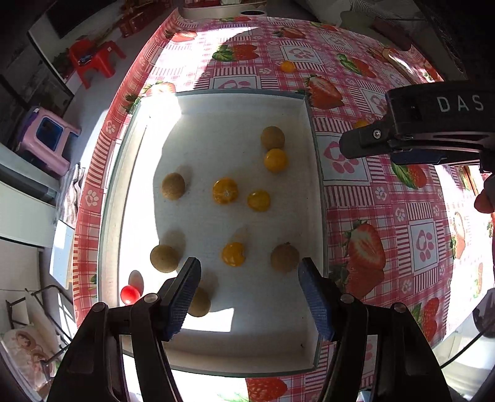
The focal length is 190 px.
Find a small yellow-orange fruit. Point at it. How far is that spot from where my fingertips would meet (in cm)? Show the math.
Where the fingertips would meet: at (249, 260), depth ~ 13.1 cm
Small yellow-orange fruit: at (234, 254), depth ~ 15.8 cm
Ahead = object depth - fingertip depth = 15.8 - 13.1 = 2.7 cm
Right of the fingertips ~ -1.3 cm
Down from the fingertips ~ 0.2 cm
Straight-line distance = sqrt(ahead**2 + right**2 + down**2) = sqrt(2.7**2 + (-1.3)**2 + 0.2**2) = 3.0 cm
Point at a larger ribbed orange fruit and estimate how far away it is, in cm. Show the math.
Pixel: (225, 191)
Edges: (221, 178), (228, 203)
Size in the image = sqrt((228 - 221)**2 + (203 - 178)**2) = 26 px
Actual size ~ 2.4 cm
Depth = focal length * actual size / size in the image = 190 * 2.4 / 26 = 17.5 cm
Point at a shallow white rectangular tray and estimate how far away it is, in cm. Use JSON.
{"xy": [308, 130], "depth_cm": 18.7}
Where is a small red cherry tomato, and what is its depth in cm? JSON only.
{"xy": [130, 294], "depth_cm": 14.7}
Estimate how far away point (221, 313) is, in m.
0.160
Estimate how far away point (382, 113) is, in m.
0.232
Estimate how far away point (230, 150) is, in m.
0.201
